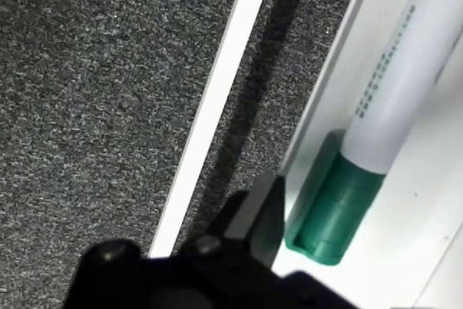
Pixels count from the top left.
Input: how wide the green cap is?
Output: 1.6 cm
